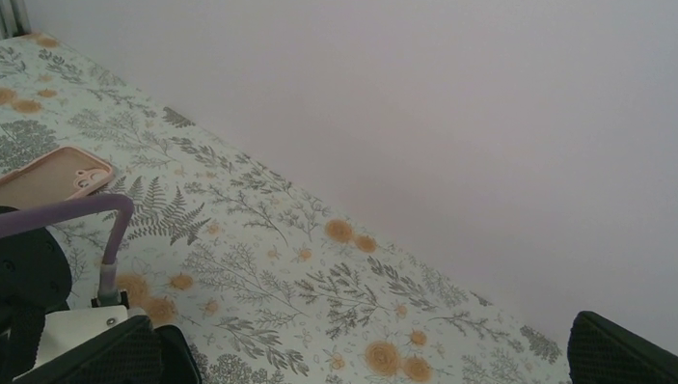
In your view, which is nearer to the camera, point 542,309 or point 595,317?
point 595,317

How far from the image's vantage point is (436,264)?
1.845 feet

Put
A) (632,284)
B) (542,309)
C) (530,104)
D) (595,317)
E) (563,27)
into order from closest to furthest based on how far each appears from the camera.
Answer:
(595,317) → (563,27) → (530,104) → (632,284) → (542,309)

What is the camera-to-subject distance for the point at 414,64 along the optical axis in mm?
437

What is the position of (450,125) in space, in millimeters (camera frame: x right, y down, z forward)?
(124, -73, 452)

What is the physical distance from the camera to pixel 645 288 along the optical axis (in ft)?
1.424

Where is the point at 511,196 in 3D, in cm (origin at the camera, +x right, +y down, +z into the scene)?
(19.6, 0.5, 45.8)

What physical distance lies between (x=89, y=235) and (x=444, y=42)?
16.93 inches

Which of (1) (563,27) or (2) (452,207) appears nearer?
(1) (563,27)

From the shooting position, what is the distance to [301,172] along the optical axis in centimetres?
59.7

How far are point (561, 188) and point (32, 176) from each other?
0.597 meters

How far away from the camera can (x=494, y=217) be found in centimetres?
48.3

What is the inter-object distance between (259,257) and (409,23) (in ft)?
1.026

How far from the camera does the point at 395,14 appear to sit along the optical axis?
1.377 feet

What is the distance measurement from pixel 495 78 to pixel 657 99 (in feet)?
0.456

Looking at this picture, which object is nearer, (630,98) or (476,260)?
(630,98)

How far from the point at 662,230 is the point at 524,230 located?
132mm

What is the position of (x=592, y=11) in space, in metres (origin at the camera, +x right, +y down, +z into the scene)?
(0.214, -0.152, 0.336)

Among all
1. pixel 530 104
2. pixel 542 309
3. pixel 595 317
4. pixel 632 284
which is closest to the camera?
pixel 595 317

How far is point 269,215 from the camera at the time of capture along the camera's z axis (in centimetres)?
55.6

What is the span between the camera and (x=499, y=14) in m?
0.373

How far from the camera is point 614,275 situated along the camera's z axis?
1.458ft

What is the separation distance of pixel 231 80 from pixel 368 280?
325 mm
